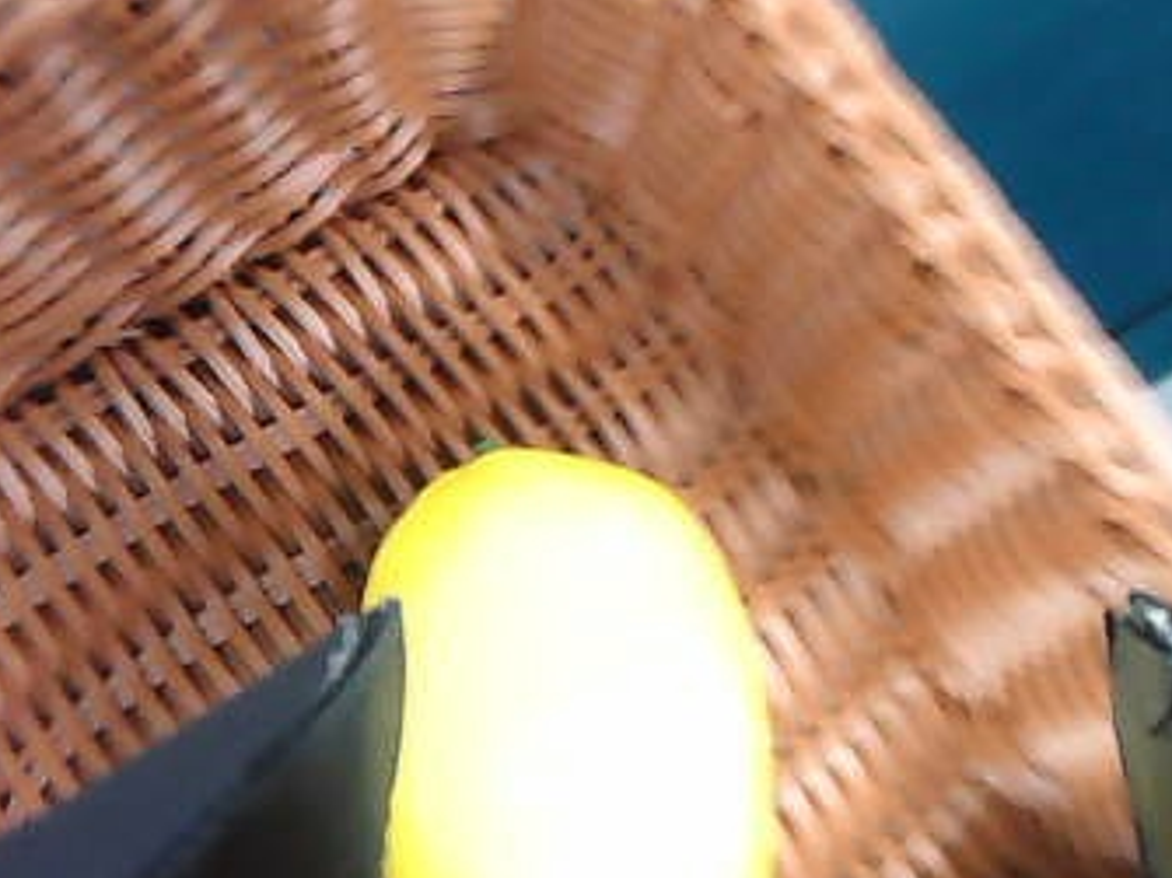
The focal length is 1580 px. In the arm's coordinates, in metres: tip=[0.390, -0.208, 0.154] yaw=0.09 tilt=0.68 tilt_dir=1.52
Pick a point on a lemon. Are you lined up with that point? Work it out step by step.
Lemon: at (579, 627)
Where the gripper would land, going straight down: (677, 747)
Error right in the image ≈ -0.017 m
Error up in the image ≈ 0.012 m
Image right, in the arm's axes = (cos(yaw), sin(yaw)) = (cos(0.09), sin(0.09)) = (0.996, 0.090)
Image up, in the arm's axes = (-sin(yaw), cos(yaw)) = (-0.090, 0.996)
Move = error right * image right + error up * image up = -0.017 * (0.996, 0.090) + 0.012 * (-0.090, 0.996) = (-0.018, 0.010) m
New position = tip + move = (0.390, -0.208) + (-0.018, 0.010) = (0.372, -0.198) m
Distance to move = sqrt((-0.018)^2 + 0.010^2) = 0.021 m
Lined up (within 0.02 m)? 0.021 >= 0.02, so no
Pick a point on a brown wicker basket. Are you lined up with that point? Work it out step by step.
Brown wicker basket: at (57, 330)
Where the gripper would land, going straight down: (677, 747)
Error right in the image ≈ -0.101 m
Error up in the image ≈ 0.064 m
Image right, in the arm's axes = (cos(yaw), sin(yaw)) = (cos(0.09), sin(0.09)) = (0.996, 0.090)
Image up, in the arm's axes = (-sin(yaw), cos(yaw)) = (-0.090, 0.996)
Move = error right * image right + error up * image up = -0.101 * (0.996, 0.090) + 0.064 * (-0.090, 0.996) = (-0.106, 0.055) m
New position = tip + move = (0.390, -0.208) + (-0.106, 0.055) = (0.284, -0.153) m
Distance to move = sqrt((-0.106)^2 + 0.055^2) = 0.119 m
Lined up (within 0.02 m)? 0.119 >= 0.02, so no
